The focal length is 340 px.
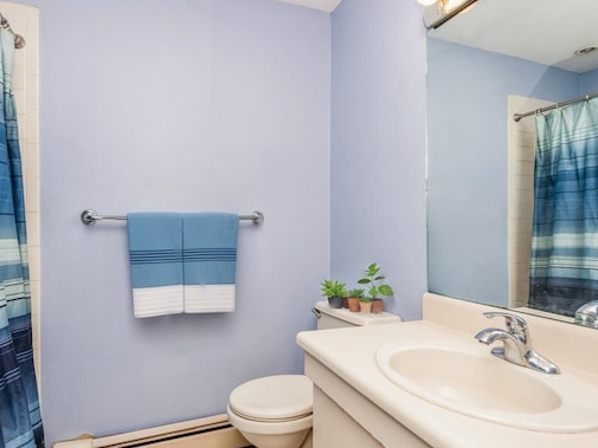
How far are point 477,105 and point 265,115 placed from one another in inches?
37.3

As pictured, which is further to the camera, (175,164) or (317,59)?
(317,59)

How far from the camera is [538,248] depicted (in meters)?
0.98

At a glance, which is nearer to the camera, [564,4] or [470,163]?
[564,4]

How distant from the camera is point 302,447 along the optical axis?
52.0 inches

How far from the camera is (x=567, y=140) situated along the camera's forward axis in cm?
91

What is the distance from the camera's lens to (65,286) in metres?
1.37

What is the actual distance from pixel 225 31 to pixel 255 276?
3.96ft

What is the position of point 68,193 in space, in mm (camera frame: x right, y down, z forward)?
(-985, -131, 1378)

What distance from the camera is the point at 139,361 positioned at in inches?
58.2

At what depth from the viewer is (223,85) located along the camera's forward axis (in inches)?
64.8

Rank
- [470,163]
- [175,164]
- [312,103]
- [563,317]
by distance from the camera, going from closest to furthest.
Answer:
[563,317] → [470,163] → [175,164] → [312,103]

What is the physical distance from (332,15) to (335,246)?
1.23 metres

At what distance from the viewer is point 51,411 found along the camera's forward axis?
1339 millimetres

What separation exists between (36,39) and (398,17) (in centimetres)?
147

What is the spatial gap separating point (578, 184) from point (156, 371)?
5.43ft

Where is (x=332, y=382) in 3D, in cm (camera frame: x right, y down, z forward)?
(8, 40, 87)

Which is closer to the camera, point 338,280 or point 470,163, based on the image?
point 470,163

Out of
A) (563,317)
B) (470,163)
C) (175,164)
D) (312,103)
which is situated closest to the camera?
(563,317)

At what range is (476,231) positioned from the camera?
1.18 metres

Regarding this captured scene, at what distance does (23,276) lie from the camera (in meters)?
1.20

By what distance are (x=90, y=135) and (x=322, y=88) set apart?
3.84ft

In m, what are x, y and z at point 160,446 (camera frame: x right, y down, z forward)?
(-0.60, 0.97, 1.42)
